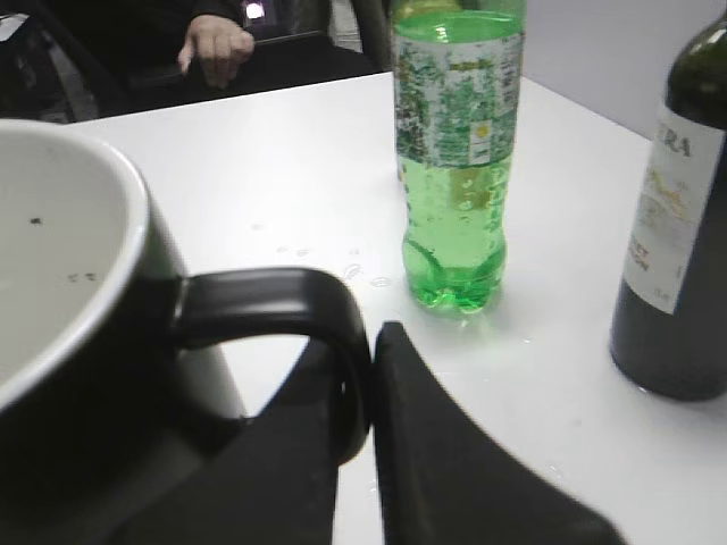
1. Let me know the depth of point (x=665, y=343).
around 24.5 cm
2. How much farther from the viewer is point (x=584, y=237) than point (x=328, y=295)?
around 29.5 cm
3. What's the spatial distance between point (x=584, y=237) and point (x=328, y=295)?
around 33.4 cm
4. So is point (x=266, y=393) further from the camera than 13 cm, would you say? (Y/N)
Y
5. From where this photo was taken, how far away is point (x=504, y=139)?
around 27.2 cm
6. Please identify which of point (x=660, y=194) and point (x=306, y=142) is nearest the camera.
point (x=660, y=194)
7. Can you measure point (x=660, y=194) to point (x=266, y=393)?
around 21.0 cm
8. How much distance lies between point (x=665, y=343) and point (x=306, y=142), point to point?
around 40.3 cm
